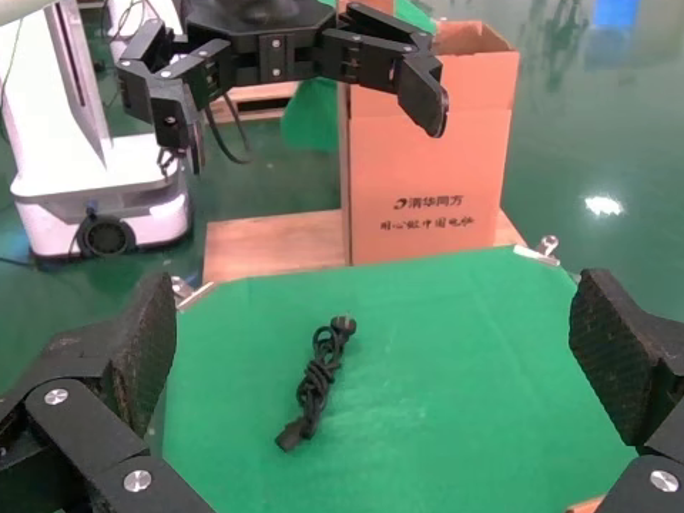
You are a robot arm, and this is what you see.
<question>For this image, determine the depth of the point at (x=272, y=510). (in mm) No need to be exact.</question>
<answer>595</answer>
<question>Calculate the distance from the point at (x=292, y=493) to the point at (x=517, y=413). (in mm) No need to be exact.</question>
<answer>267</answer>
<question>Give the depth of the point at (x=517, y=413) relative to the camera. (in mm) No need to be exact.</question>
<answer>697</answer>
